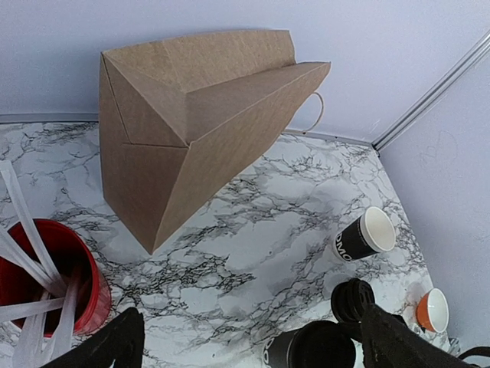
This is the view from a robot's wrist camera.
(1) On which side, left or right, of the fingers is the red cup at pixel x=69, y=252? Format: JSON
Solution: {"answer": "left"}
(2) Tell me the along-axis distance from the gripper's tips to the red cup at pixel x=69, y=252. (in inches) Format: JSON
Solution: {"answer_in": 5.0}
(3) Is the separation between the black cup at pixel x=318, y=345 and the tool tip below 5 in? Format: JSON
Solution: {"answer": false}
